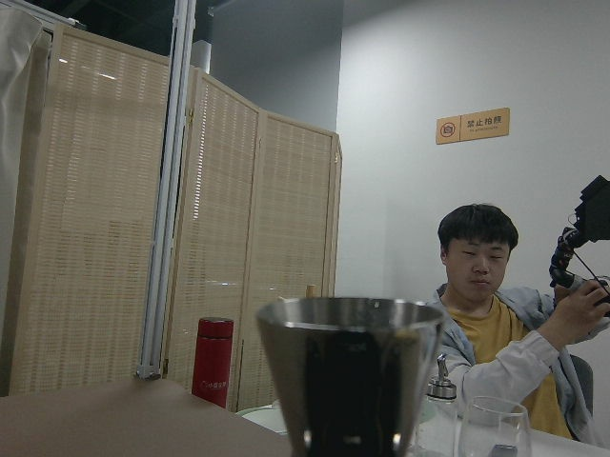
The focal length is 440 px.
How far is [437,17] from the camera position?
8.643 ft

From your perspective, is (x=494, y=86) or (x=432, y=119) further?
(x=432, y=119)

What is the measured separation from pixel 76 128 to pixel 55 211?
0.791 feet

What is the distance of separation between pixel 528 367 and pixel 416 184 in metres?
1.678

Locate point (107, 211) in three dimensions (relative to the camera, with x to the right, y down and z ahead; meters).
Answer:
(-0.572, -0.056, 1.278)

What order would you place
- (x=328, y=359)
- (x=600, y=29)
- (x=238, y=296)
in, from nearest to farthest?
(x=328, y=359) < (x=238, y=296) < (x=600, y=29)

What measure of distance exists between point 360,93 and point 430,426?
256.8cm

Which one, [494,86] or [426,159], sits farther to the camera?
[426,159]

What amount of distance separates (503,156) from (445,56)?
71.8 centimetres

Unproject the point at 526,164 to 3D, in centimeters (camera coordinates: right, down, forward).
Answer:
(110.3, -33.4, 221.2)

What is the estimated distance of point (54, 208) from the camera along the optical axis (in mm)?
1202

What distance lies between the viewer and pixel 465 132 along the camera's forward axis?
7.986 feet

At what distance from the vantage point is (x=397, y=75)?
2.764 m

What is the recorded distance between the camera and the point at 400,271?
8.491 ft

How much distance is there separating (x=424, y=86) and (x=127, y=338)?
216.1cm

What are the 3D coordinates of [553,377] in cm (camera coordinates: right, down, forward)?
(64.1, 38.0, 114.4)

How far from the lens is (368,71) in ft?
9.569

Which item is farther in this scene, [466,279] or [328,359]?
[466,279]

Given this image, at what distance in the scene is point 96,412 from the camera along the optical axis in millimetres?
632

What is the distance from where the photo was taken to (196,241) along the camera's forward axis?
147.8 cm

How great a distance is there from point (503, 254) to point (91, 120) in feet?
3.888

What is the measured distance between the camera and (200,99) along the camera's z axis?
146.9 centimetres

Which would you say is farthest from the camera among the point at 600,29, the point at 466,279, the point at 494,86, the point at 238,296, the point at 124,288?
the point at 494,86
